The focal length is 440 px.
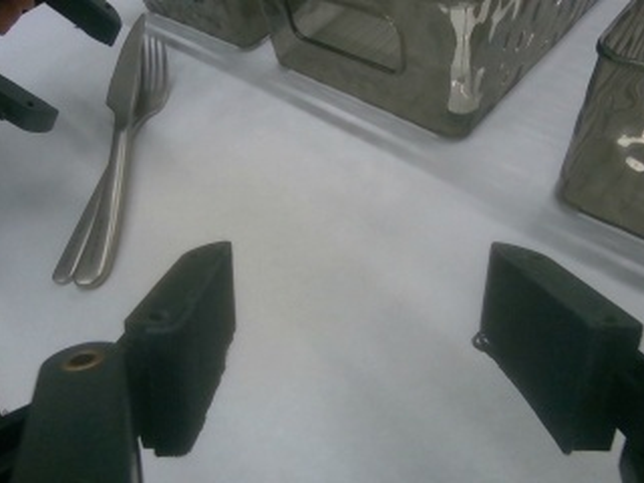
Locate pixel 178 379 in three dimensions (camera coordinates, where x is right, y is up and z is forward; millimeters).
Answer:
(-22, -21, 68)

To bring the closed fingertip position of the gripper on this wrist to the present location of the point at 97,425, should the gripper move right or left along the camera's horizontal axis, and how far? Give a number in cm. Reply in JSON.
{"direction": "left", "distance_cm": 3.5}

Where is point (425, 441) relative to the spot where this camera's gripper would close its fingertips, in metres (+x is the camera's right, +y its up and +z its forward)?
(0.030, -0.066, 0.047)

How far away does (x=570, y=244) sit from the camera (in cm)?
19.2

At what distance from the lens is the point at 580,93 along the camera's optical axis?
24.0 centimetres

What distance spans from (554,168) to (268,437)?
0.182 meters

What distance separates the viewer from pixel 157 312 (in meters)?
0.071

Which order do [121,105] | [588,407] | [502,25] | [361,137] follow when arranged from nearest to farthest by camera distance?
[588,407], [502,25], [361,137], [121,105]

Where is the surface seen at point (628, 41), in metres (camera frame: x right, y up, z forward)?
(0.117, 0.077, 0.167)

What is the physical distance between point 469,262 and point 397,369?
0.059 meters

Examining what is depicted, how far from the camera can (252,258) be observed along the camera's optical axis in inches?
8.64

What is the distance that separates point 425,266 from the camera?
199 mm

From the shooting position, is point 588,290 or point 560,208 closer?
point 588,290

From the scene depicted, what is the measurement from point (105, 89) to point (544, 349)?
35.5 centimetres

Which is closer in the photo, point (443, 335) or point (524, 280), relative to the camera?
point (524, 280)

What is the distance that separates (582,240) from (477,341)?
6.8cm

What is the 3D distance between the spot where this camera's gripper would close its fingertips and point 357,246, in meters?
0.099

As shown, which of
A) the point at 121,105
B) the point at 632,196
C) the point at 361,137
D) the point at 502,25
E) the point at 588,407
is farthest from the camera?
the point at 121,105

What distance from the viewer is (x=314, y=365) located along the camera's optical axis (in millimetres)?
183

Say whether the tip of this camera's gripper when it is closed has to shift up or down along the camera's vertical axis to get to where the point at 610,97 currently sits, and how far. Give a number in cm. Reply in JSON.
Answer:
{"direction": "up", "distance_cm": 5.7}

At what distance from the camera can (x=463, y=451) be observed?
0.509 feet

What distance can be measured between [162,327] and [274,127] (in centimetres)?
22.1

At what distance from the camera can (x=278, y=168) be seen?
0.825ft

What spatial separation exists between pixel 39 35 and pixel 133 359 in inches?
18.33

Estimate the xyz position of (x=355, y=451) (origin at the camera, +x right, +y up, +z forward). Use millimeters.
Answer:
(12, -78, 162)

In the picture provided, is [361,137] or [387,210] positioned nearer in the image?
[387,210]

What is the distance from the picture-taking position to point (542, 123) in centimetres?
23.3
